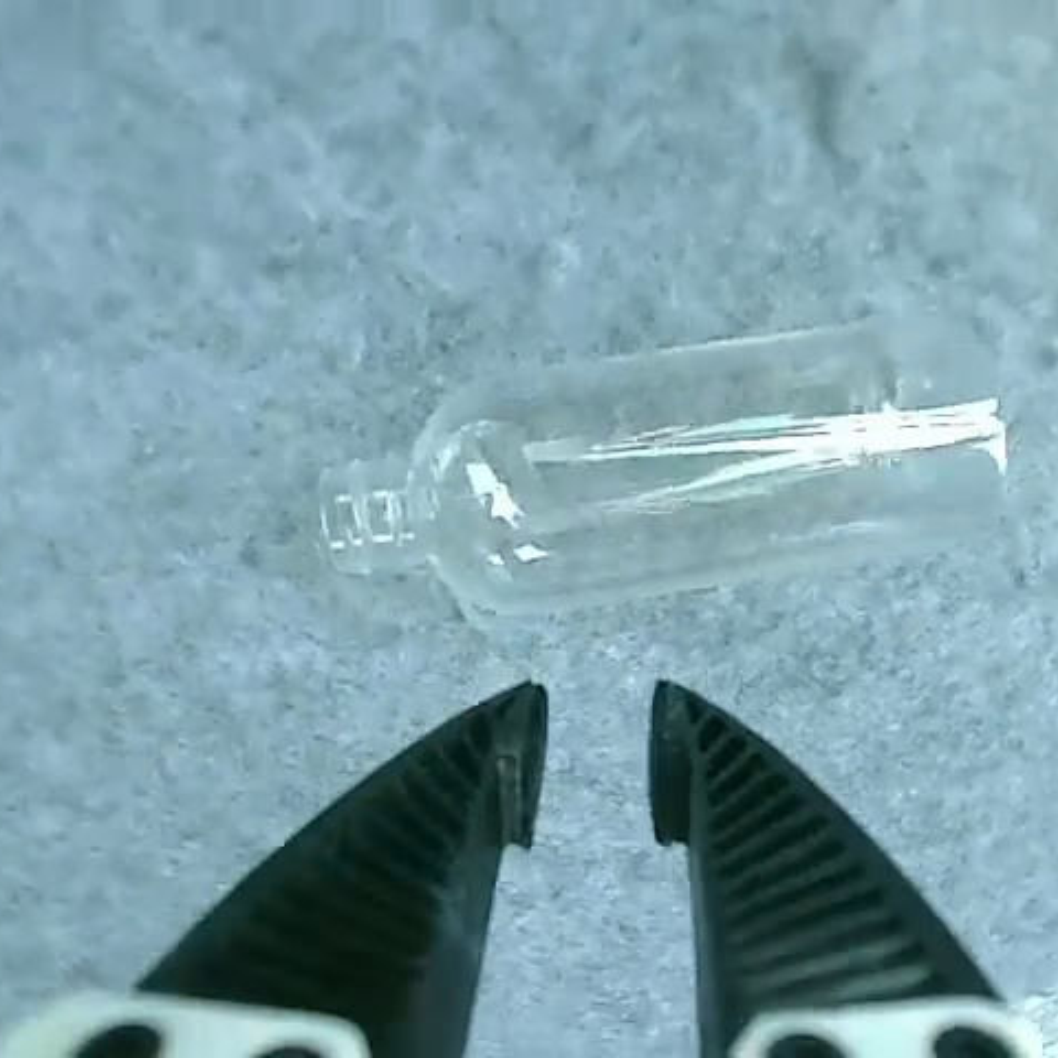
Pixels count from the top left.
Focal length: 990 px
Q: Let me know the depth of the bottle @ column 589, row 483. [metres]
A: Close to 0.192 metres.
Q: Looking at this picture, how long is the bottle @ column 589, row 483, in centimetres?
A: 13.6 centimetres end to end.
